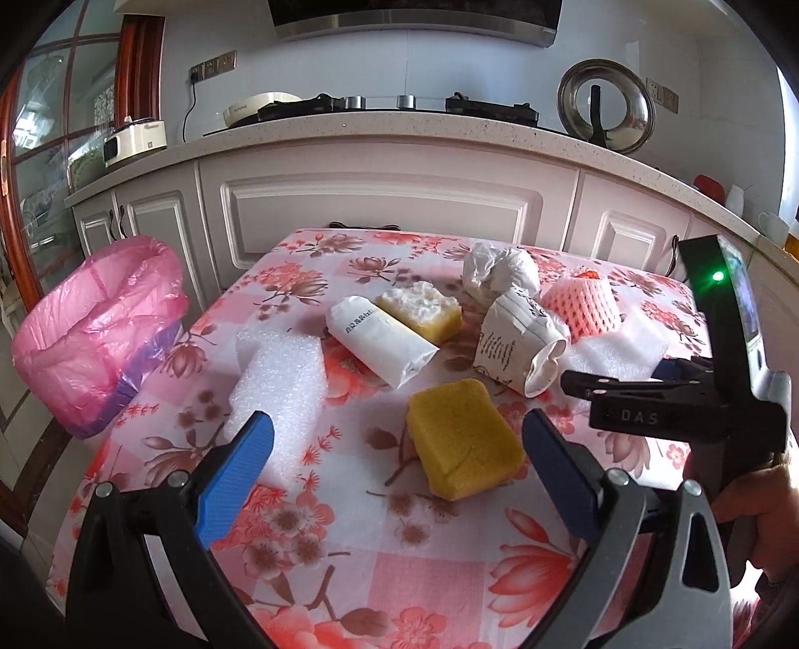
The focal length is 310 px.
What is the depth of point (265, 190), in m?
0.51
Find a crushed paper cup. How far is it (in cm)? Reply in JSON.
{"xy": [520, 345], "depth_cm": 19.9}
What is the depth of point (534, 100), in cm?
73.5
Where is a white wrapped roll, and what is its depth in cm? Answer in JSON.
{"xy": [379, 340], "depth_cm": 22.9}
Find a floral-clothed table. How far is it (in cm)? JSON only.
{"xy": [349, 589], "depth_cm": 10.9}
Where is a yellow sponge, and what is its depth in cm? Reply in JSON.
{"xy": [462, 442], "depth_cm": 15.1}
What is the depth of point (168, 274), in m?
0.24
